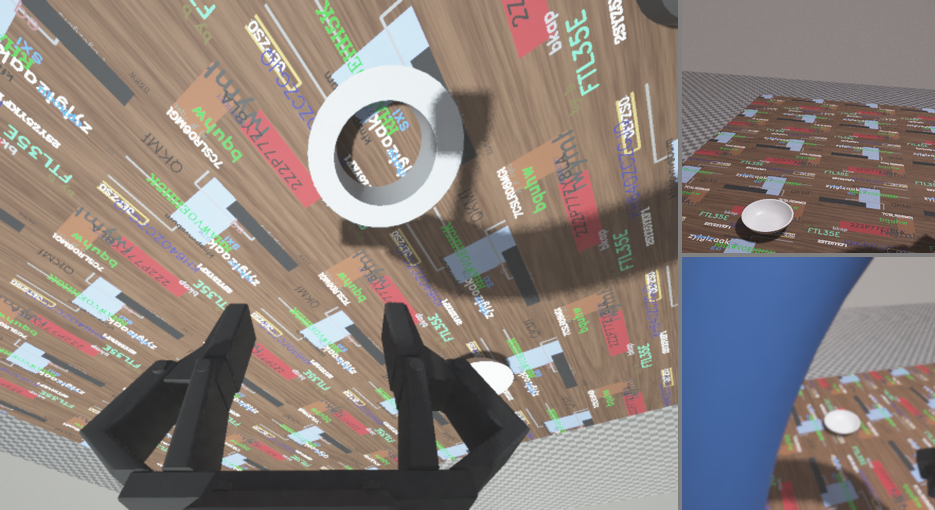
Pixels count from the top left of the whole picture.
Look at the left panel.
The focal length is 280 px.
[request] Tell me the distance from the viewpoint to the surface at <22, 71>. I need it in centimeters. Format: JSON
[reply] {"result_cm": 22.3}
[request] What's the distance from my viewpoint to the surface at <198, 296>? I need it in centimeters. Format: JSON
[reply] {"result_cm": 34.9}
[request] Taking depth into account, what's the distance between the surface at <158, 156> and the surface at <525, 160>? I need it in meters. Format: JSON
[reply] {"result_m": 0.338}
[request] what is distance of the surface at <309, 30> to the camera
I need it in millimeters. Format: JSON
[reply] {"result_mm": 204}
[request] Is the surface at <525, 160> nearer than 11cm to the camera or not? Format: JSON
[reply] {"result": false}
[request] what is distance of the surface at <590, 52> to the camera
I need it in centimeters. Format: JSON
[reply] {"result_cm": 20.7}
